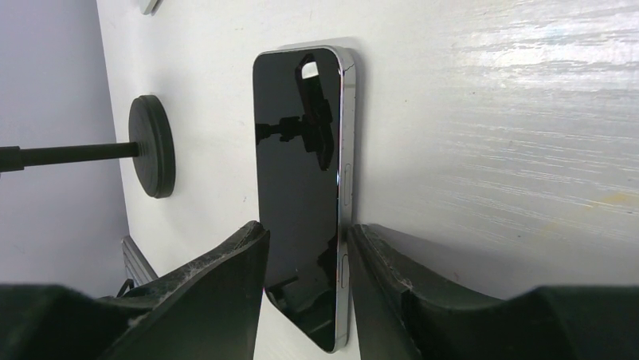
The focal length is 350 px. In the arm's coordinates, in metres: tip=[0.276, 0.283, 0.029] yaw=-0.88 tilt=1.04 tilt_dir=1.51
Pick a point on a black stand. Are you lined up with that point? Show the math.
Black stand: at (148, 148)
Where the gripper would land if lowered vertically: (330, 225)
Offset right in the picture: about -0.270 m
Offset up in the picture: about 0.011 m
Picture right, in the arm's axes = (cos(yaw), sin(yaw)) = (cos(-0.88), sin(-0.88)) = (0.637, -0.771)
Picture up, in the arm's axes = (-sin(yaw), cos(yaw)) = (0.771, 0.637)
Move = offset right * picture right + offset up * picture up = -0.270 * (0.637, -0.771) + 0.011 * (0.771, 0.637) = (-0.164, 0.215) m
Goal = tip + move = (0.276, 0.283) + (-0.164, 0.215) = (0.112, 0.498) m
Distance to move = sqrt((-0.164)^2 + 0.215^2) = 0.270 m
Lined up (within 0.02 m)? 0.270 >= 0.02, so no
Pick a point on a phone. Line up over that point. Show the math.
Phone: at (305, 76)
Where the gripper would land if lowered vertically: (330, 225)
Offset right in the picture: about -0.015 m
Offset up in the picture: about 0.066 m
Picture right, in the arm's axes = (cos(yaw), sin(yaw)) = (cos(-0.88), sin(-0.88)) = (0.637, -0.771)
Picture up, in the arm's axes = (-sin(yaw), cos(yaw)) = (0.771, 0.637)
Move = offset right * picture right + offset up * picture up = -0.015 * (0.637, -0.771) + 0.066 * (0.771, 0.637) = (0.041, 0.054) m
Goal = tip + move = (0.276, 0.283) + (0.041, 0.054) = (0.317, 0.337) m
Distance to move = sqrt(0.041^2 + 0.054^2) = 0.068 m
Already lined up (within 0.02 m)? 0.068 >= 0.02, so no
